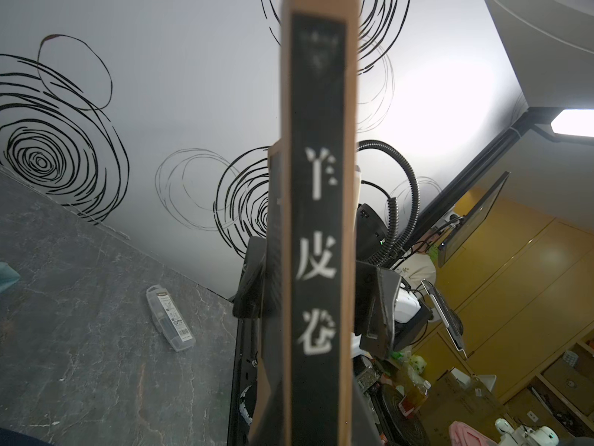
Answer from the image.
Q1. Which has more distance from the camera: the surface at (457, 191) or the surface at (260, 96)?
A1. The surface at (457, 191).

Q2. What depth does the camera see the surface at (459, 62) at?
A2. 597 mm.

Q3. Could you estimate how far the surface at (199, 93) is from the camera?
A3. 557 mm.

Q4. I want to know how far the surface at (206, 188) is from the camera.
A4. 631 mm.

Q5. depth from camera for the surface at (250, 230)
A5. 688 mm.

Q6. How far is the surface at (242, 327) from me, looking through this camera?
A6. 641 mm.

